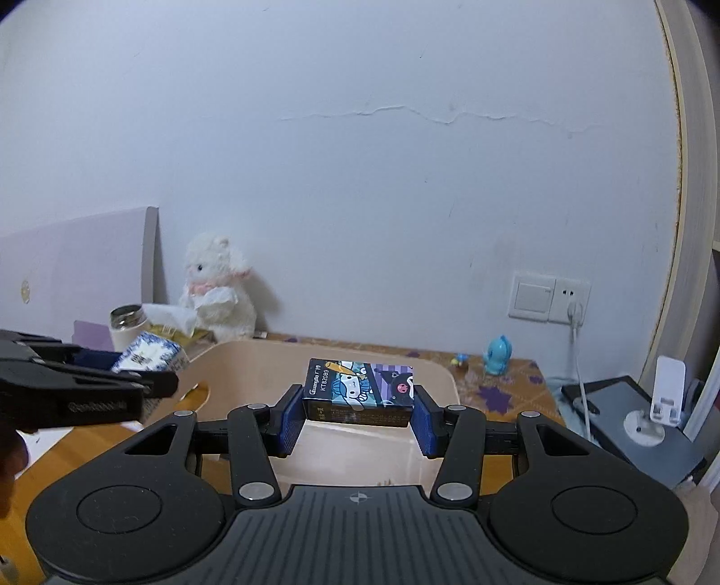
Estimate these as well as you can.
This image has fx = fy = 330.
- the tissue pack seen at (x=149, y=356) depth value: 0.20 m
- the small cartoon-printed box seen at (x=360, y=389) → the tablet seen at (x=618, y=431) length: 0.58 m
- spatial distance the tissue pack seen at (x=149, y=356) to the spot at (x=165, y=172): 0.64 m
- distance between the spot at (x=212, y=78) and the spot at (x=571, y=411): 1.01 m
- farther from camera (the spot at (x=638, y=297) vs the tablet seen at (x=618, y=431)): The spot at (x=638, y=297)
